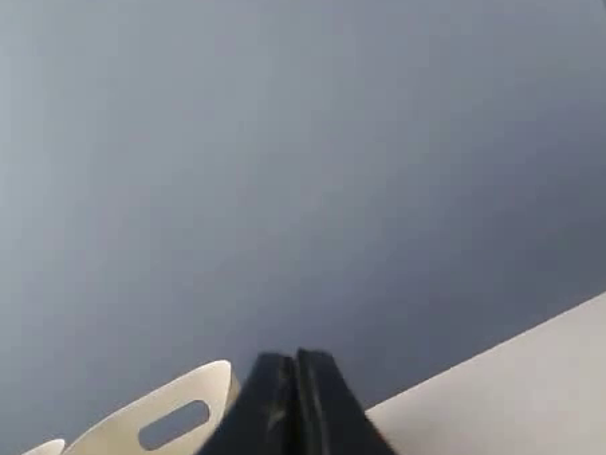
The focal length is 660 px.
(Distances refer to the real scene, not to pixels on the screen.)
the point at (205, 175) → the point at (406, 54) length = 33.1cm
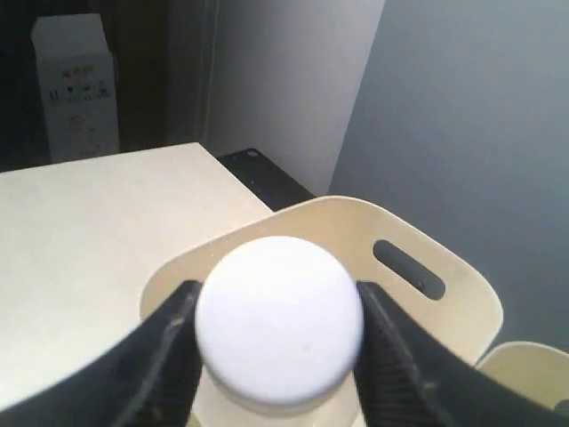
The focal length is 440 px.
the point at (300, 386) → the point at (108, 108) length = 138.7cm
